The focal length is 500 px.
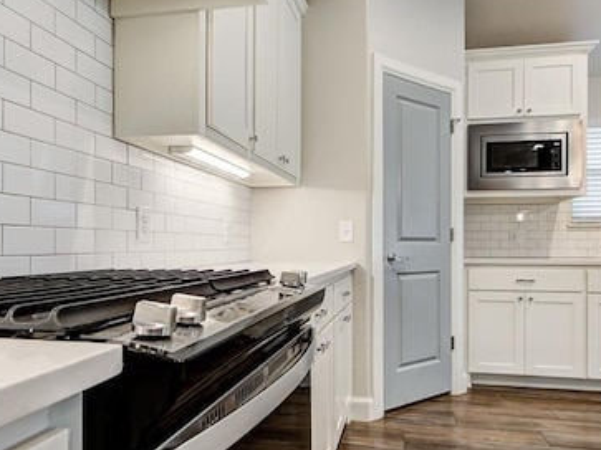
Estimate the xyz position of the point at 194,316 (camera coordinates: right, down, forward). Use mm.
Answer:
(-129, 115, 621)

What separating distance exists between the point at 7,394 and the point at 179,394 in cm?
20

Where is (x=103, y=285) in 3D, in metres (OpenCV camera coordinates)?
(-0.37, 0.12, 0.96)

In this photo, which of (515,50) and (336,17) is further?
(515,50)

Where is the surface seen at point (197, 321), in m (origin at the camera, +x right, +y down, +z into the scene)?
(-0.13, 0.12, 0.62)

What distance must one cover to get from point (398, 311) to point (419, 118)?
118 cm

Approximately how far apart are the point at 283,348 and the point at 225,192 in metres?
1.64

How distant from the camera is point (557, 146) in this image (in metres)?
3.45

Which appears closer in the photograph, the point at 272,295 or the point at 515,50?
the point at 272,295

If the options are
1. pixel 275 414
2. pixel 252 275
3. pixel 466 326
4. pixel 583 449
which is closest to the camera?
pixel 275 414

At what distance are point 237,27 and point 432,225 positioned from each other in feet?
5.62

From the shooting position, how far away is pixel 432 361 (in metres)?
3.01

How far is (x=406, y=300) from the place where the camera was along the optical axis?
9.52 ft

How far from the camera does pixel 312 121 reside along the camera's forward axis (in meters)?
2.91

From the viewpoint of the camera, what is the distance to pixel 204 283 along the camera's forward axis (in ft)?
3.46

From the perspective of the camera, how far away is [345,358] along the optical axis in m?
2.42

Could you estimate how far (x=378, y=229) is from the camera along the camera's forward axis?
278 centimetres

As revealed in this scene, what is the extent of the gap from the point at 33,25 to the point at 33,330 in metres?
1.10

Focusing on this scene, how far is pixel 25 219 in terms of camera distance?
131 cm

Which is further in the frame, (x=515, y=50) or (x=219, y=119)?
(x=515, y=50)

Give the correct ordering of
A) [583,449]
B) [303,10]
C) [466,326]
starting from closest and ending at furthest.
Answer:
1. [583,449]
2. [303,10]
3. [466,326]

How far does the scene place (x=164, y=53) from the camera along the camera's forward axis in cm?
163

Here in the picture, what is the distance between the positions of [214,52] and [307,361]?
42.1 inches
